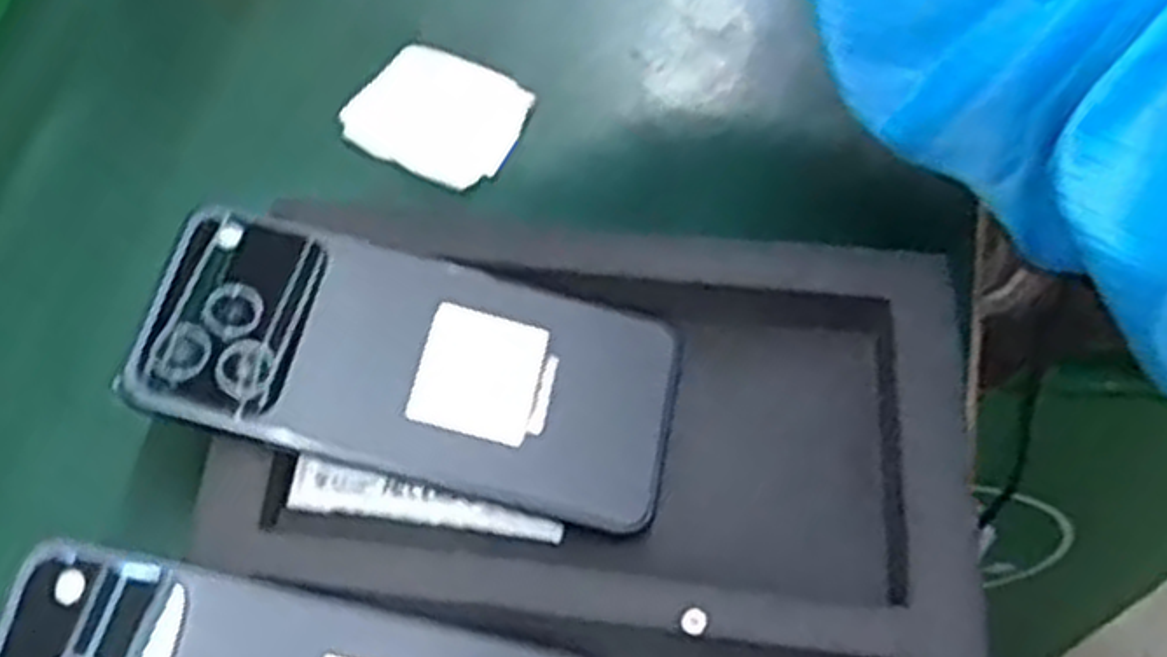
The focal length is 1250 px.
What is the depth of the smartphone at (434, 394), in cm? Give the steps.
Edges: (153, 295), (668, 444)
Actual size across the view ≈ 16.5 cm
Apparent size = √((668 − 153)² + (444 − 295)²) = 536 px
Distance = focal length × actual size ÷ apparent size = 1250 × 16.5 ÷ 536 = 38.5 cm
